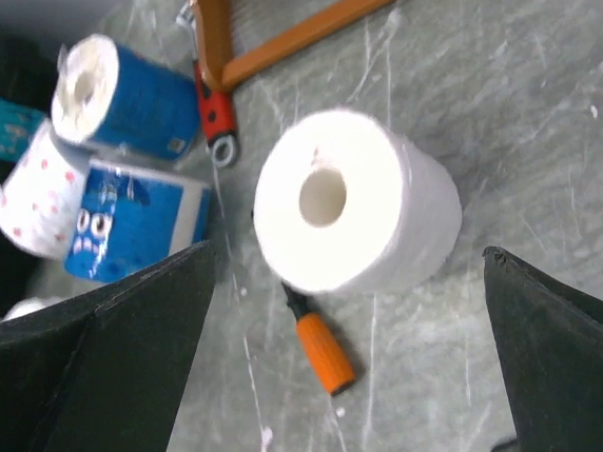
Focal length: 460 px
(1) Which side of the blue-wrapped paper towel roll @ (x=146, y=204) needs a block so the orange-handled screwdriver @ (x=326, y=356) can't slide sideways into it, left or right, from the camera's view?
A: left
B: right
Solution: B
(2) Suppose something hits the blue-wrapped paper towel roll @ (x=146, y=204) on the side opposite the orange-handled screwdriver @ (x=326, y=356). Does the blue-wrapped paper towel roll @ (x=146, y=204) move left or right in the image?
A: right
B: left
Solution: A
(3) Taking image rows numbered from the top, is the row of the orange-handled screwdriver @ (x=326, y=356) minus the row of the blue-wrapped paper towel roll @ (x=146, y=204) positive or negative?
A: negative
B: positive
Solution: B
